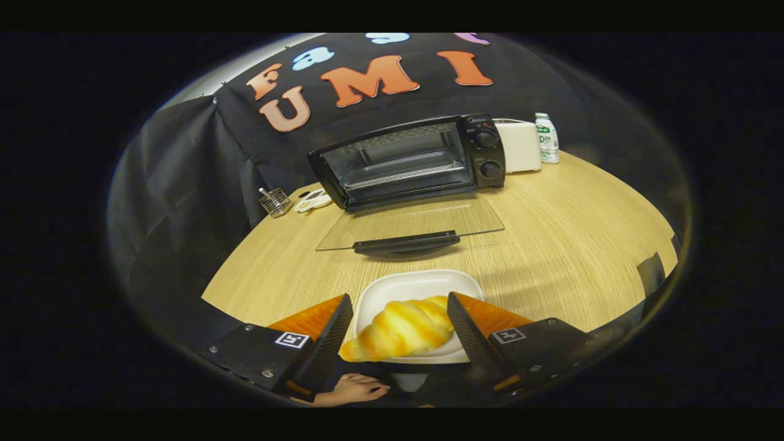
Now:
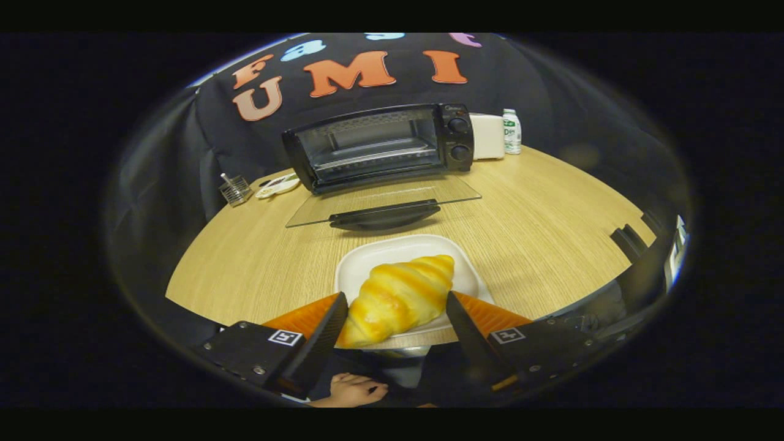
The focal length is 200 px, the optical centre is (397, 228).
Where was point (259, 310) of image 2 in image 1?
hidden
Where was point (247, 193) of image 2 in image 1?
[286, 205]
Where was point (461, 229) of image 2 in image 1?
[481, 260]
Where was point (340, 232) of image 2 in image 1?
[365, 257]
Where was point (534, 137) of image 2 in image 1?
[572, 143]
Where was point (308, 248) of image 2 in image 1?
[336, 269]
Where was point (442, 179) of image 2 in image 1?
[473, 198]
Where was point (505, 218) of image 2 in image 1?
[530, 248]
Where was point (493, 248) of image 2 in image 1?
[509, 283]
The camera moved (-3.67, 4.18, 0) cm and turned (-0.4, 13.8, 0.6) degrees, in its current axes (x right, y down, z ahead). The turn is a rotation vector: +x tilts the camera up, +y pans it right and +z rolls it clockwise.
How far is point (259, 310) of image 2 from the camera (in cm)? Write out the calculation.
Same point in image 1: hidden, so can't triangulate
Depth ≈ 19.7 cm
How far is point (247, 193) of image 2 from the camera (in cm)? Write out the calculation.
Same point in image 1: (286, 205)
Lens distortion: too large to triangulate
Depth ≈ 55.9 cm
